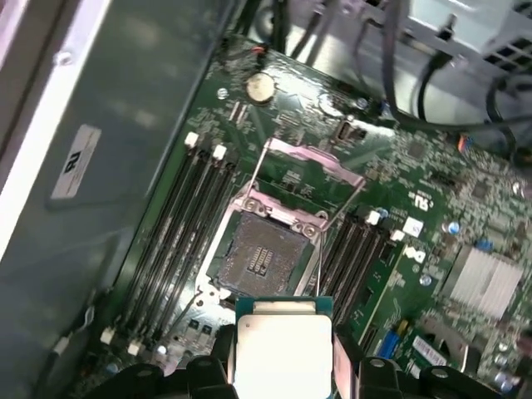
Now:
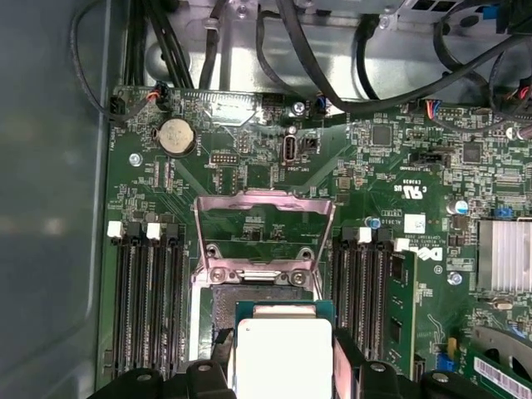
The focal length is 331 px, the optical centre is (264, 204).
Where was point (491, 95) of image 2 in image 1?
[514, 152]
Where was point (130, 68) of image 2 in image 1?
[241, 19]
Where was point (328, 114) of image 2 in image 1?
[382, 117]
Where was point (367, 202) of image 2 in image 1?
[384, 196]
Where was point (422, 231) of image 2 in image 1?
[416, 235]
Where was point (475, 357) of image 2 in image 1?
[417, 336]
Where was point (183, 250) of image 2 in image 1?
[231, 176]
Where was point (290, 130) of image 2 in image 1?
[349, 117]
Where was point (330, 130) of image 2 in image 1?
[378, 130]
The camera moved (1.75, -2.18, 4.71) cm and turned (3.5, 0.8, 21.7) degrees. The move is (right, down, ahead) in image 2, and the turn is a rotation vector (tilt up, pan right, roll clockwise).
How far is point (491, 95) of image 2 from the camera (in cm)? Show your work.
Same point in image 1: (514, 152)
Lens distortion: small
With the camera's turn undone = (514, 152) rotated by (-3.5, -0.8, -21.7) degrees = (471, 87)
Shift in x = 471 - 491 = -20 px
Pixels from centre = 471 - 264 = 207 px
Depth = (focal length * move right - pixels from centre * move ahead) / shift = (331 * 1.75 - 207 * 4.71) / (-20) = (579.25 - 974.97) / (-20) = -395.72 / (-20) = 19.8 cm
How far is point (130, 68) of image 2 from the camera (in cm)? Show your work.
Same point in image 1: (241, 19)
Lens distortion: small
With the camera's turn undone = (241, 19) rotated by (-3.5, -0.8, -21.7) degrees = (176, 65)
Shift in x = 176 - 130 = 46 px
Pixels from centre = 176 - 264 = -88 px
Depth = (focal length * move right - pixels from centre * move ahead) / shift = (331 * 1.75 - (-88) * 4.71) / 46 = (579.25 - (-414.48)) / 46 = 993.73 / 46 = 21.6 cm
